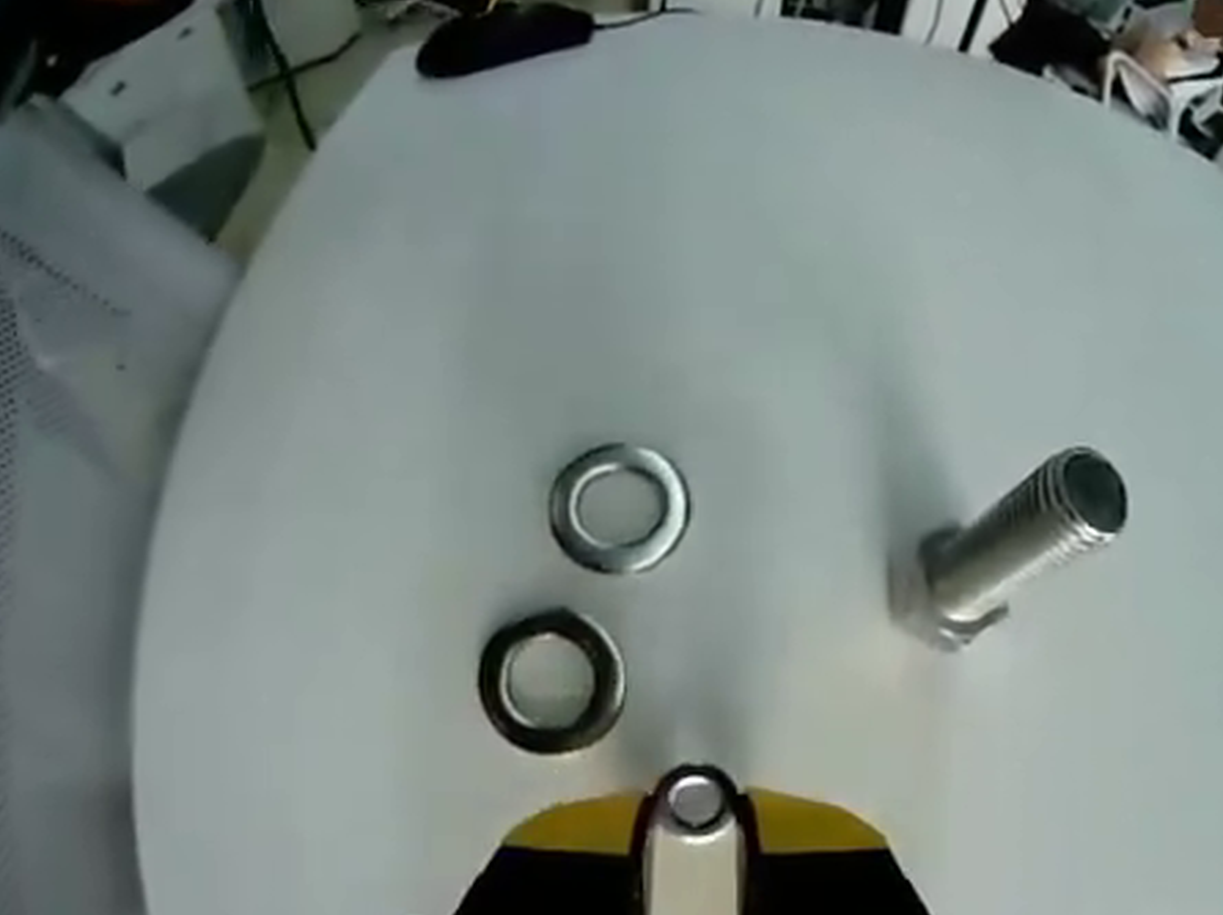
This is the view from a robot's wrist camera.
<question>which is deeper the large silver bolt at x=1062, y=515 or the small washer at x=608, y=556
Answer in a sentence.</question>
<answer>Checking the large silver bolt at x=1062, y=515 against the small washer at x=608, y=556, the farther from the camera turns out to be the small washer.</answer>
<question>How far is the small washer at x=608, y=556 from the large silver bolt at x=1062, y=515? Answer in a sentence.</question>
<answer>The vector from the small washer at x=608, y=556 to the large silver bolt at x=1062, y=515 has a length of 4.0 inches.</answer>
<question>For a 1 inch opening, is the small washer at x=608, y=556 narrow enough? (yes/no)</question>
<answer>No.</answer>
